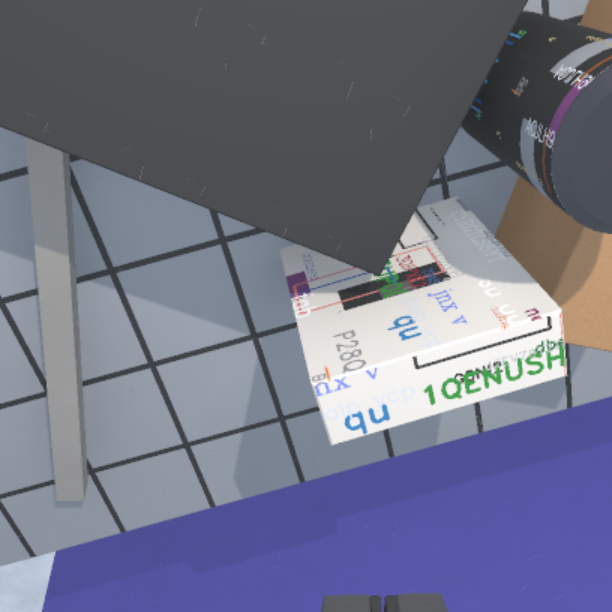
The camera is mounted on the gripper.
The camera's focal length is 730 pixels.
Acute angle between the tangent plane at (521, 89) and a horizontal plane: 90 deg
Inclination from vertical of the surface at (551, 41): 0 deg
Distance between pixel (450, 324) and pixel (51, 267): 18.0 centimetres
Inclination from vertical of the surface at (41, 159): 90 deg
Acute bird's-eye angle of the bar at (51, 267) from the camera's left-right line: 84 deg
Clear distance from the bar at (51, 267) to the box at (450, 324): 9.4 centimetres
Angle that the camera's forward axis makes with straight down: 28 deg
